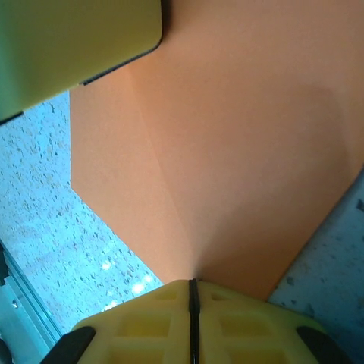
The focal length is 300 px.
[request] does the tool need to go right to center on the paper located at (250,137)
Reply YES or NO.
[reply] YES
